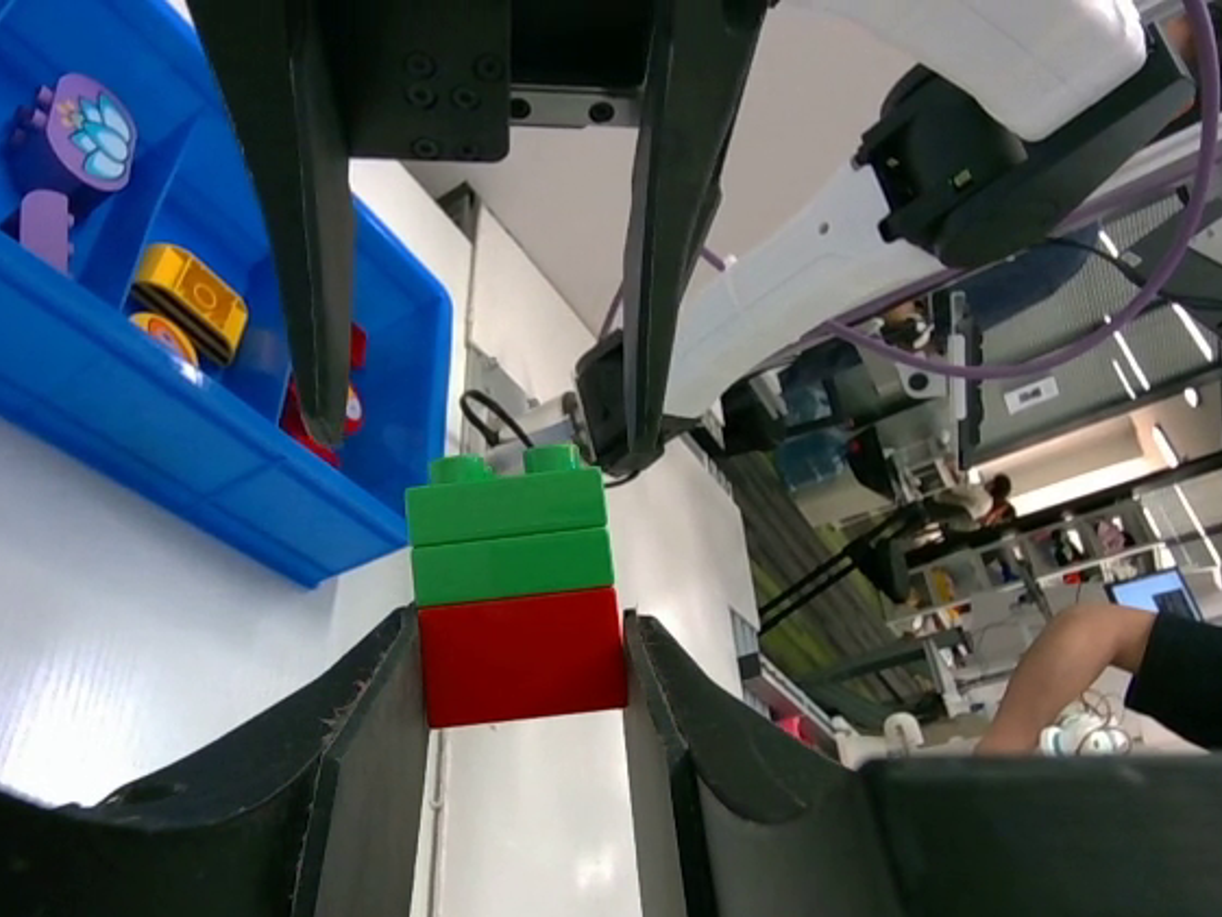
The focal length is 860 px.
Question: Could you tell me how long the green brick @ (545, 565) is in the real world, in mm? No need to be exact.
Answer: 31

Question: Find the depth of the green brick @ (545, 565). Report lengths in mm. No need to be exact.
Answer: 135

